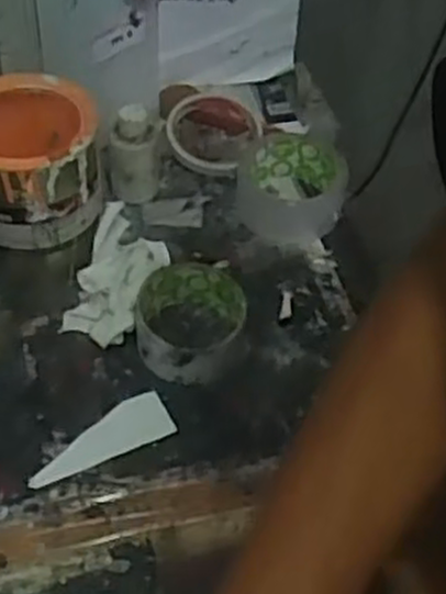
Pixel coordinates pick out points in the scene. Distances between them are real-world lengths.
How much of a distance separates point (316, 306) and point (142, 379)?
0.15 meters

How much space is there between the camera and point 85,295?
2.233 feet

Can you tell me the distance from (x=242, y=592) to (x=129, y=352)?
30.0cm

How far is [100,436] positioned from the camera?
2.020 feet

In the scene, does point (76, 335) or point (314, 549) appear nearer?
point (314, 549)

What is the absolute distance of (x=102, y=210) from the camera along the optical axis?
26.94 inches

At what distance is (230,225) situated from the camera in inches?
29.48

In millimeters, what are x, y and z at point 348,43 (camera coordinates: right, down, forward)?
(163, -331, 1111)

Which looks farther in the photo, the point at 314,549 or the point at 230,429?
the point at 230,429

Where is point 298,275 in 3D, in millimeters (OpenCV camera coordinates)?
(62, -20, 728)

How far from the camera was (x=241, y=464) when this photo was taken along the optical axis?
24.24 inches

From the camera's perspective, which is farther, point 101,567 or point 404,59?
point 404,59

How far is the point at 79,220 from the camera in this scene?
65.4cm

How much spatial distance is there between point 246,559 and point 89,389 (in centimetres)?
27.8

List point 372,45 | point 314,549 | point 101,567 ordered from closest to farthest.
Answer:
point 314,549 < point 101,567 < point 372,45

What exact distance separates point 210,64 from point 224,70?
0.02m

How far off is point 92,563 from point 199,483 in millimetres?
120

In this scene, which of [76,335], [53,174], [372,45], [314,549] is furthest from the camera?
[372,45]

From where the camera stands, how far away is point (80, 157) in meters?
0.61

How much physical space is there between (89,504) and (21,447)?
2.67 inches

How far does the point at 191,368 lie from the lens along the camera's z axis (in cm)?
63.1

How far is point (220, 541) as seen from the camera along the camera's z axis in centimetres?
58.7

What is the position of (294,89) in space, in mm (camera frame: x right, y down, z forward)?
(78, -226, 927)
